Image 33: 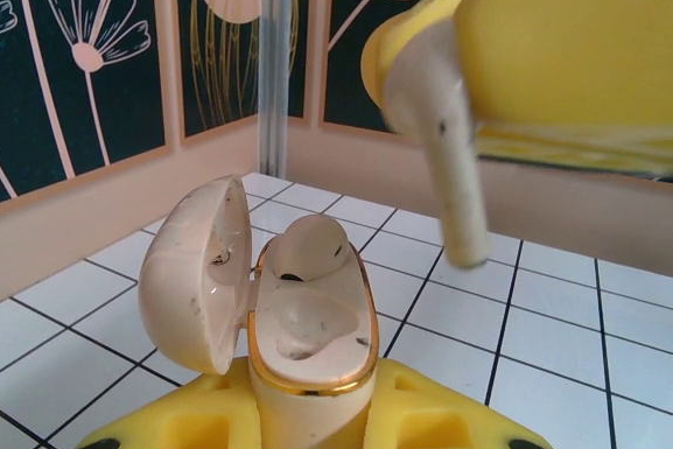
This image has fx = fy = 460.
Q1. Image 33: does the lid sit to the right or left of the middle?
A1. left

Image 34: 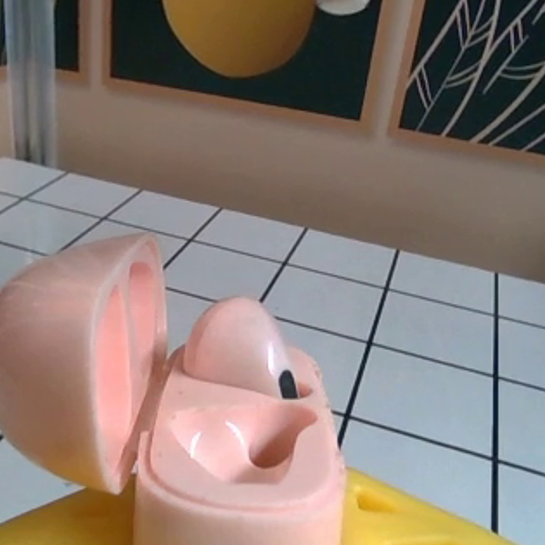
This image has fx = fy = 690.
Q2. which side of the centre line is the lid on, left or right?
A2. left

